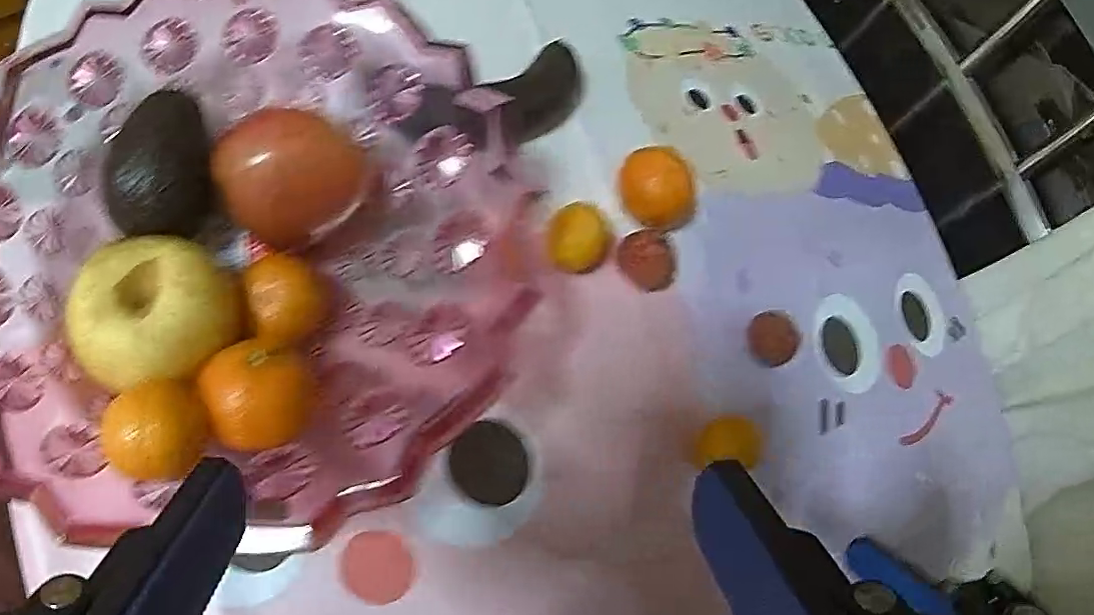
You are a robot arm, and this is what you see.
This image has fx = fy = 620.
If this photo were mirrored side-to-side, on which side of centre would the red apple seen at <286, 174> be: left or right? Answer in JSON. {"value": "right"}
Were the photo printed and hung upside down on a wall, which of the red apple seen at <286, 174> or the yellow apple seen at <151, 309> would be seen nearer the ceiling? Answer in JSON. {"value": "the yellow apple"}
